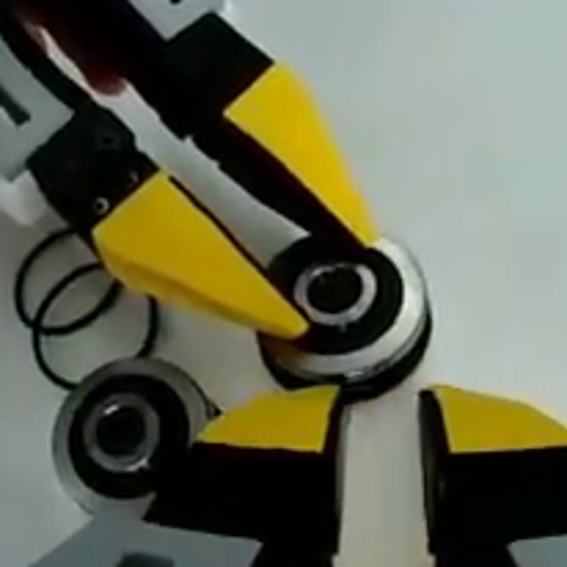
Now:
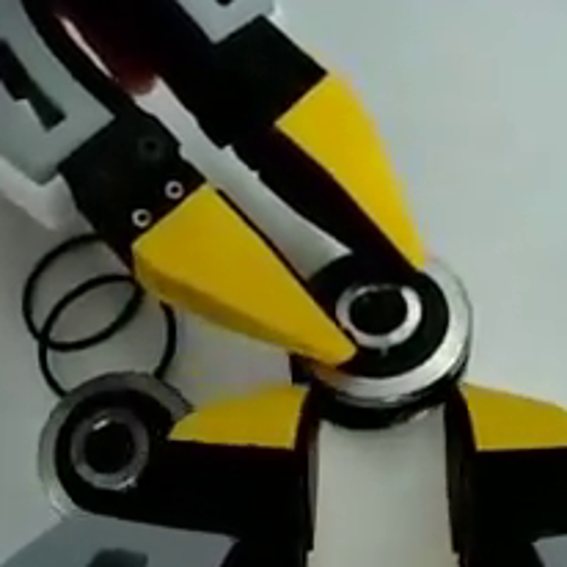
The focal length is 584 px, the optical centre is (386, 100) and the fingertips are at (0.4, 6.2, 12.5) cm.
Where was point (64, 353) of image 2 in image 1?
[55, 338]
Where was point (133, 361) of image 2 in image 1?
[120, 343]
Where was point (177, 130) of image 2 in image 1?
[134, 124]
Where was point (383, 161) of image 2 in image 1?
[330, 143]
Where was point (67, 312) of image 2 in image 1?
[56, 301]
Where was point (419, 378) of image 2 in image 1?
[375, 353]
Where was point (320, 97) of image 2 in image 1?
[266, 85]
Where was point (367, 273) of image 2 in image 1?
[324, 254]
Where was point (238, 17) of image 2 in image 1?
[188, 15]
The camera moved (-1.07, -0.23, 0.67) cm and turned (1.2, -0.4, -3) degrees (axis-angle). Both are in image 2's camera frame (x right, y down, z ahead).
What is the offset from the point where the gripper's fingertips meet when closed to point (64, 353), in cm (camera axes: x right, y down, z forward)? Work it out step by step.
Same point in image 1: (55, 338)
Lens distortion: too large to triangulate
Depth by eye ≈ 13.6 cm
Right of the camera ≈ -9.1 cm
Down from the camera ≈ 7.2 cm
Offset = (right, down, depth) − fingertips = (-9.1, 7.2, 13.6) − (0.4, 6.2, 12.5) = (-9.5, 1.0, 1.1) cm
Would closing now pinch that exact spot? no
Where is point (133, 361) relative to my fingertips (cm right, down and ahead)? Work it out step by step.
Same point in image 1: (120, 343)
Lens distortion: too large to triangulate
Depth by eye ≈ 13.5 cm
Right of the camera ≈ -6.8 cm
Down from the camera ≈ 7.0 cm
Offset = (right, down, depth) − fingertips = (-6.8, 7.0, 13.5) − (0.4, 6.2, 12.5) = (-7.2, 0.8, 1.0) cm
Would closing now pinch that exact spot? no
